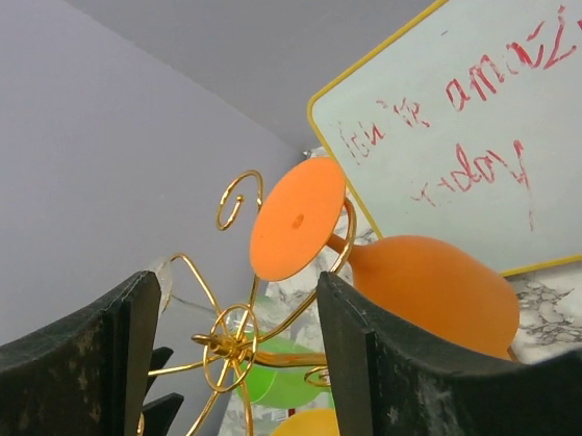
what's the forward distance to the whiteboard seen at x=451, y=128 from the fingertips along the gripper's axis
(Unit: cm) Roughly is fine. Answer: 26 centimeters.
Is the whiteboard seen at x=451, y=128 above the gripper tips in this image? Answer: Yes.
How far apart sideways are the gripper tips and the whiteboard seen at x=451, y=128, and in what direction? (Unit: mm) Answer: Right 207 millimeters.
